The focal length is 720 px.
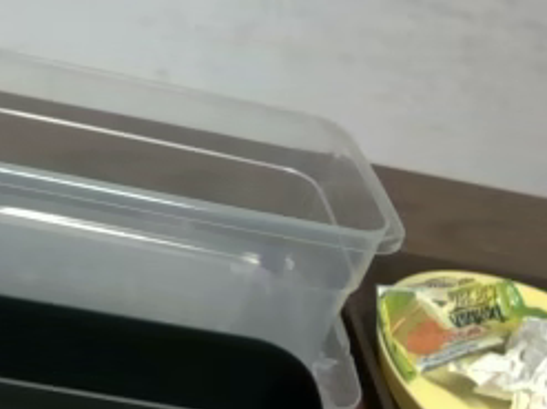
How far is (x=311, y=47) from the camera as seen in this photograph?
608mm

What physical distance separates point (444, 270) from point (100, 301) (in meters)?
0.24

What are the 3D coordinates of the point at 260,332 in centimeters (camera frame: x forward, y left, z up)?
(33.4, 0.7, -5.9)

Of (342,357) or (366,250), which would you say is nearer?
(366,250)

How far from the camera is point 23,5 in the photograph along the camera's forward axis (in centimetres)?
55.3

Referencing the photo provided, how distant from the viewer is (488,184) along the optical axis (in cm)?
69.7

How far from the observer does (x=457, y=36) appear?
62.2 centimetres

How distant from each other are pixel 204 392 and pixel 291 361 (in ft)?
0.14

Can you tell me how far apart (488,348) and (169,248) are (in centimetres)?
20.5

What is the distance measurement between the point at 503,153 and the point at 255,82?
23.2cm

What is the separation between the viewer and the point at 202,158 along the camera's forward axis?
1.370 ft

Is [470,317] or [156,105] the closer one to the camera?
[156,105]

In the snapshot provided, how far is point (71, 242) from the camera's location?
291mm

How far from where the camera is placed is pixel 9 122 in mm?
392

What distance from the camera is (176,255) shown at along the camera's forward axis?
0.30 m

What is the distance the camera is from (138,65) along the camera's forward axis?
593 millimetres

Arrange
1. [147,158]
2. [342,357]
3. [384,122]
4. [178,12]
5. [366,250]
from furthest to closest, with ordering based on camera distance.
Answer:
1. [384,122]
2. [178,12]
3. [147,158]
4. [342,357]
5. [366,250]

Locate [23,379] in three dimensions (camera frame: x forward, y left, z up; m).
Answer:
(0.310, 0.113, -0.080)

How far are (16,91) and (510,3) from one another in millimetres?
408

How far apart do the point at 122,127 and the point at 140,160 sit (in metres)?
0.02

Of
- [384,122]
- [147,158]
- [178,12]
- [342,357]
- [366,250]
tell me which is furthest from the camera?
[384,122]

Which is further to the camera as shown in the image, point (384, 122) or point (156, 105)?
point (384, 122)

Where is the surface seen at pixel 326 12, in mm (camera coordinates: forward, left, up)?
(596, -39, 153)
